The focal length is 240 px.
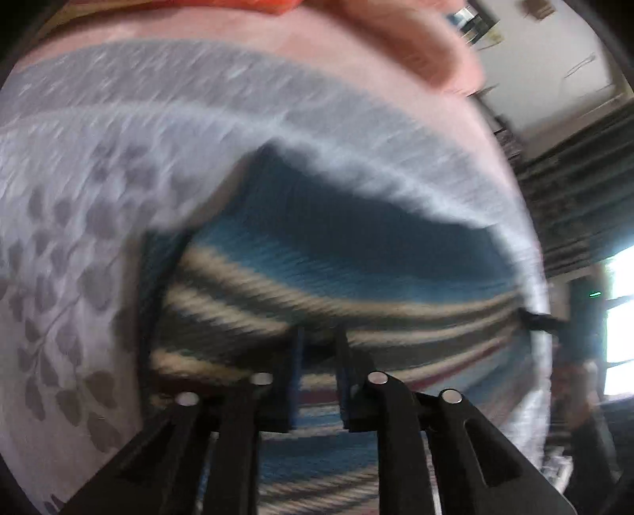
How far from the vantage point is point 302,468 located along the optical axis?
11.3 cm

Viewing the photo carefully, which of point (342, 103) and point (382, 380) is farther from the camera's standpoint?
point (342, 103)

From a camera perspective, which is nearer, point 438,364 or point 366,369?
point 366,369

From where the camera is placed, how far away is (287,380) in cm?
8.2

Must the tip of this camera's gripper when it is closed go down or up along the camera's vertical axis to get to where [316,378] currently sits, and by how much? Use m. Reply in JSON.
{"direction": "down", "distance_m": 0.031}

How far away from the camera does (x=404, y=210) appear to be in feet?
0.76

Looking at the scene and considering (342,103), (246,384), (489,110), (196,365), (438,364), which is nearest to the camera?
(246,384)

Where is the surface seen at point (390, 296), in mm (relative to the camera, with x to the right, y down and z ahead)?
(54, 20, 173)

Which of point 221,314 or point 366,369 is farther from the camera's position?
point 221,314

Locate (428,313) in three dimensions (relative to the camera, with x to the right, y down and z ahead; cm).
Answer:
(9.5, 3.8, 19.0)

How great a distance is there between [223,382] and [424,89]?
67.9 centimetres

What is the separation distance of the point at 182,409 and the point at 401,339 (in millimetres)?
155

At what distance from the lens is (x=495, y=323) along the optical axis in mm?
252

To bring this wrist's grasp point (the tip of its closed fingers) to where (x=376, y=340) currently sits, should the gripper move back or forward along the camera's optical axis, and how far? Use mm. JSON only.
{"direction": "forward", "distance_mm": 30}

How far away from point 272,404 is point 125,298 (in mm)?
103

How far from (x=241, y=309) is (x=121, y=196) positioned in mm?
110

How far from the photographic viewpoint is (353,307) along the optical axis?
0.518 ft

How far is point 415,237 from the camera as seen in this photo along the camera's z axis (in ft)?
0.68

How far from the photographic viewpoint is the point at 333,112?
22.6cm

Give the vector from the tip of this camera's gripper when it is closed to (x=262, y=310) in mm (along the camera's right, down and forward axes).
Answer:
(-30, -12, 0)

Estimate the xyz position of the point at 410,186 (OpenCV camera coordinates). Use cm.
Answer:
(10.7, -9.4, 25.2)

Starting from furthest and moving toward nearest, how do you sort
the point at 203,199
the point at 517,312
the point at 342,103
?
the point at 517,312
the point at 342,103
the point at 203,199

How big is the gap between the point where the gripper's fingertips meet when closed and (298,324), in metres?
0.01

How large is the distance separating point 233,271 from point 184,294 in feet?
0.10

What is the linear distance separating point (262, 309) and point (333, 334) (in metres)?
0.05

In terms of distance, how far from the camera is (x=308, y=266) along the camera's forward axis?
0.15 meters

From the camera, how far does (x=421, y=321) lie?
0.18 meters
